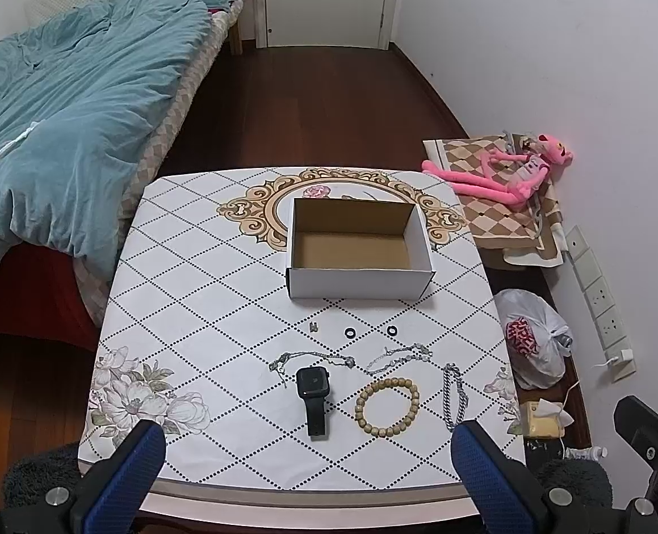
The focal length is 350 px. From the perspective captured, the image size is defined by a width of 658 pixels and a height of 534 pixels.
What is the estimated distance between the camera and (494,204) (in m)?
0.941

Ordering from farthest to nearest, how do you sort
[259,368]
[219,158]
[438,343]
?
1. [219,158]
2. [438,343]
3. [259,368]

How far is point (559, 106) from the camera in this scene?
31.83 inches

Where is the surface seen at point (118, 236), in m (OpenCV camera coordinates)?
(-0.339, -0.061, 0.495)

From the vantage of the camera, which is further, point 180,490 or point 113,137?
point 113,137

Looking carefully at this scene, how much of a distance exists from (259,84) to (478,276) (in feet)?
5.654

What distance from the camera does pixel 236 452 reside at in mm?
336

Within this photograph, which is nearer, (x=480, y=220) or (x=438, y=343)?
(x=438, y=343)

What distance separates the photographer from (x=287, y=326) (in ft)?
1.417

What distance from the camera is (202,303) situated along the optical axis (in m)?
0.441

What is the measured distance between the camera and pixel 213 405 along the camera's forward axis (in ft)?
1.196

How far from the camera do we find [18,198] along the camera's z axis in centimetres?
35.4

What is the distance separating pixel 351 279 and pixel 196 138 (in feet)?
4.277

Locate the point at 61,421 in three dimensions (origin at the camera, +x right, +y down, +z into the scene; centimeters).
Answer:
(-75.3, 40.4, 69.1)

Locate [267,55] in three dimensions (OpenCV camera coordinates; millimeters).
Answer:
(-377, -1446, 2019)

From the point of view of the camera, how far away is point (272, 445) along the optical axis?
0.345 m

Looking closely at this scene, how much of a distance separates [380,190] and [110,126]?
48.7cm

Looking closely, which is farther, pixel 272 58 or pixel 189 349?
pixel 272 58

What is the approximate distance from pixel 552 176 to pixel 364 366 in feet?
3.037

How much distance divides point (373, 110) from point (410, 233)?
133.8 centimetres

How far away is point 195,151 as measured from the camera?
52.98 inches

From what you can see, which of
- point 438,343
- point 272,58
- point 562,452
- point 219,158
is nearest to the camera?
point 438,343

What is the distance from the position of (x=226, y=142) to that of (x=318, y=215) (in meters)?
1.084
